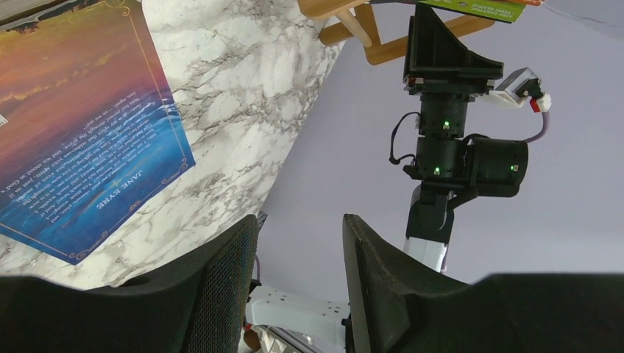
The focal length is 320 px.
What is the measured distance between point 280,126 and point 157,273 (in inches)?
23.04

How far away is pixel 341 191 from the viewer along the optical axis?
838 mm

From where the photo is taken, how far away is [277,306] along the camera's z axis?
57.8 cm

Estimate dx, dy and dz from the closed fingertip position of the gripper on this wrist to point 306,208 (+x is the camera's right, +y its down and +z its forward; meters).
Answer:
(-0.016, 0.058, 0.731)

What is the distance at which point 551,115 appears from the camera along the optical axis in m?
0.665

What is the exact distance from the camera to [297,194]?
879 mm

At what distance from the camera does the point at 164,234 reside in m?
0.459

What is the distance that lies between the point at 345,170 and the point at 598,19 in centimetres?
58.7

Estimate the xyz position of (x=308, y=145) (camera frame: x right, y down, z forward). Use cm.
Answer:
(-1.7, -9.2, 83.6)

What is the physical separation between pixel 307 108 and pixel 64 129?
580mm

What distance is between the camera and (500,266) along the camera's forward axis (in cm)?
75.9

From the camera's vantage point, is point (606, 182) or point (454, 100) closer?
point (454, 100)

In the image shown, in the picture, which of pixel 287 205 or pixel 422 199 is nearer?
pixel 422 199

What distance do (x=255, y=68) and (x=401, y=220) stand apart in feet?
1.785

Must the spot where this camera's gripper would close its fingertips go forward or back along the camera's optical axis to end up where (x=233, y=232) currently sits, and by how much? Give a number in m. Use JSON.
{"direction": "back", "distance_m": 0.036}

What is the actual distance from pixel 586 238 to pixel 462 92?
575mm

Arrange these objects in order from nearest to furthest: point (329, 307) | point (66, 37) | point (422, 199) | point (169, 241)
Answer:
point (66, 37)
point (422, 199)
point (169, 241)
point (329, 307)

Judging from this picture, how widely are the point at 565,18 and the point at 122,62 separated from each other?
79.0 centimetres

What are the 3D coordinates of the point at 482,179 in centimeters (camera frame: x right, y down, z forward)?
(20.8, -0.1, 39.4)

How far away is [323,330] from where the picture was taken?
553 mm

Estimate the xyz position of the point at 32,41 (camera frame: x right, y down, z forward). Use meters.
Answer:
(-0.140, -0.069, 0.156)

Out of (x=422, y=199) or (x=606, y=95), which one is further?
(x=606, y=95)

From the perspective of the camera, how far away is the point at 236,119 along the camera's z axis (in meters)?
0.464

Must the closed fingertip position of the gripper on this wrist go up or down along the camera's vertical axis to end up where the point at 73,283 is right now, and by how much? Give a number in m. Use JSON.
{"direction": "down", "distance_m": 0.092}

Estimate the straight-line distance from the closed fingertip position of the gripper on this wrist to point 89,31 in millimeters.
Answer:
158

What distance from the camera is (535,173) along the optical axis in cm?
69.6

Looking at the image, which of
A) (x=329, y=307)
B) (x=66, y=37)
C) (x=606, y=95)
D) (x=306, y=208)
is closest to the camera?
(x=66, y=37)
